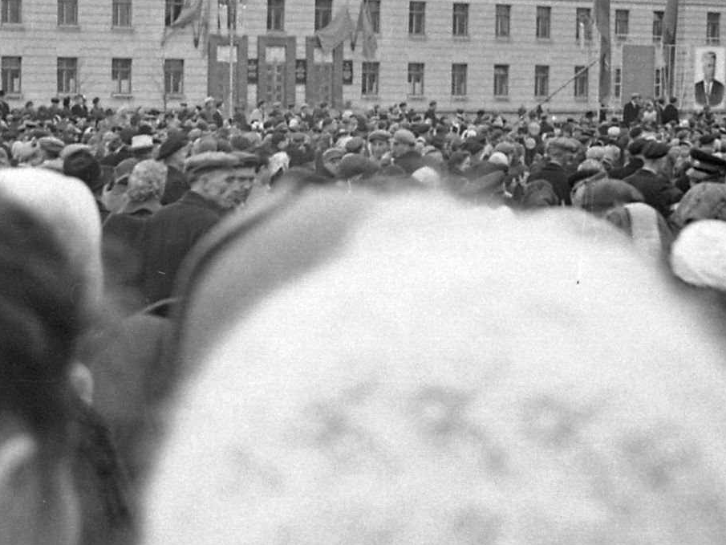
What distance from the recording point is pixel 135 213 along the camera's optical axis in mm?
8327

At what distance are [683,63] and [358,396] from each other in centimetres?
6694

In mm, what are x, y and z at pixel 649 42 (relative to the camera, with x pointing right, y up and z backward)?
(11115, 8945, -70515)

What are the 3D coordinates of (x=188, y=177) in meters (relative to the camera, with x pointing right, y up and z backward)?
(-0.82, 0.44, -8.45)

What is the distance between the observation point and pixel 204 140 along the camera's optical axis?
1044 cm

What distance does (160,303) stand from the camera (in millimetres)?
4794

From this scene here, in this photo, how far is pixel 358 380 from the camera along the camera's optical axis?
1.07 meters

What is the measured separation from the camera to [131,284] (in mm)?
5906

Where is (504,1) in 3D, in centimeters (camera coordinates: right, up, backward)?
(519, 996, -6642)

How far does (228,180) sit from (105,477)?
576cm

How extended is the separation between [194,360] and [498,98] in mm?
67294

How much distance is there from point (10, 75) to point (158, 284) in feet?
170

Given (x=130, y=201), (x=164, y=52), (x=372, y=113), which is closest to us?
(x=130, y=201)

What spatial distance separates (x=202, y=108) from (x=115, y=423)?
38173 millimetres

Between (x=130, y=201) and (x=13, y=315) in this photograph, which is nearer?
(x=13, y=315)

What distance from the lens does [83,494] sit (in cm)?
217

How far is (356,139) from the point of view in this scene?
49.6 ft

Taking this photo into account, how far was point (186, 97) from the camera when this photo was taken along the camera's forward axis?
194 ft

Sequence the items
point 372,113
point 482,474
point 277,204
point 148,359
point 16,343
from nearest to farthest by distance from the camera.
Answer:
point 482,474, point 16,343, point 277,204, point 148,359, point 372,113

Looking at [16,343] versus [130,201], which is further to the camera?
[130,201]

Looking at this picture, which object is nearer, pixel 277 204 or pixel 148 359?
pixel 277 204

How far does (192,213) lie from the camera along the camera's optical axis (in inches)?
298

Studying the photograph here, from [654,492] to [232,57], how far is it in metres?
52.5
